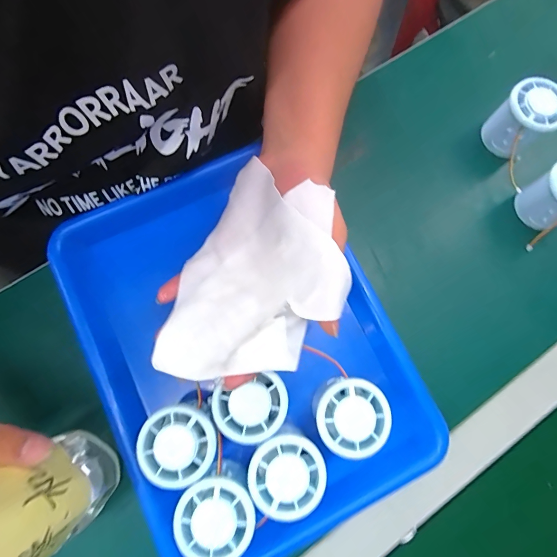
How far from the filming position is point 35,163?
22.2cm

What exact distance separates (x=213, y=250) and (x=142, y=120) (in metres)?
0.105

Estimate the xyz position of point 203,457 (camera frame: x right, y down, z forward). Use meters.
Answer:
(-0.056, 0.133, 0.259)

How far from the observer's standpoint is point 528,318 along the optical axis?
410 millimetres

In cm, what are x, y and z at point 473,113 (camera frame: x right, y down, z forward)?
(23.0, -19.5, 40.4)

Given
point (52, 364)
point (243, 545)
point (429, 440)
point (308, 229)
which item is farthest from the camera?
point (52, 364)

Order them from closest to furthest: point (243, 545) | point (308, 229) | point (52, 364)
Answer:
point (308, 229) < point (243, 545) < point (52, 364)

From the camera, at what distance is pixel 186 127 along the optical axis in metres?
0.276

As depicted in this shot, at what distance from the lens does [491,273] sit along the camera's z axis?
0.428 meters

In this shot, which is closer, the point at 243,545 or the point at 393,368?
the point at 243,545

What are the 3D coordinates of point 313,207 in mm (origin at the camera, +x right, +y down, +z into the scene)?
(23, -46, 225)

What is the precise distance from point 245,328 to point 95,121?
0.171 meters

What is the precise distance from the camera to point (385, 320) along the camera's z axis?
0.315 metres

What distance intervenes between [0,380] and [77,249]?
13.9 cm

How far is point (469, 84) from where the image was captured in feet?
1.345

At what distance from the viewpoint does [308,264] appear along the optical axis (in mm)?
223

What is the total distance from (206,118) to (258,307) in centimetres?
15.2

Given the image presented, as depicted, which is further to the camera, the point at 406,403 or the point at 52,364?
the point at 52,364

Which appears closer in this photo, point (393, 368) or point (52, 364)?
point (393, 368)

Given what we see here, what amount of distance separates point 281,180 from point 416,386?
212 millimetres

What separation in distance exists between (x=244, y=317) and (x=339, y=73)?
20.9 centimetres

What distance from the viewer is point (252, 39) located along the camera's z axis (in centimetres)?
24.3

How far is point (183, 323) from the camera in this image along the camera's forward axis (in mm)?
255
